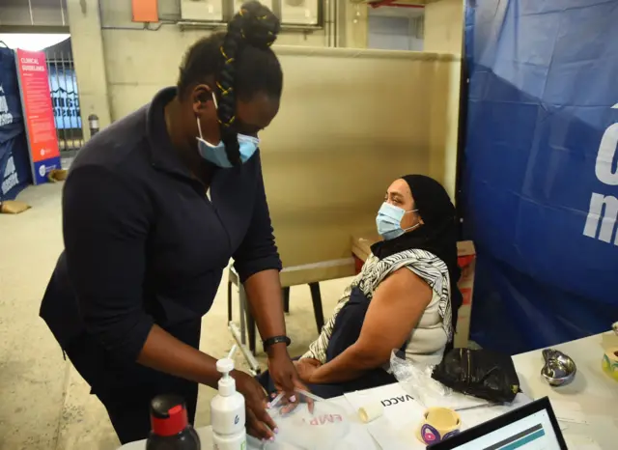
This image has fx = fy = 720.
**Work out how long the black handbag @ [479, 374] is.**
0.7 ft

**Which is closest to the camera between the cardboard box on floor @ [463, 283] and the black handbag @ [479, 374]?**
the black handbag

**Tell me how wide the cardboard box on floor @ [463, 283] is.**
1.5 ft

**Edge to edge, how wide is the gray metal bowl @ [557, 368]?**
0.3 ft

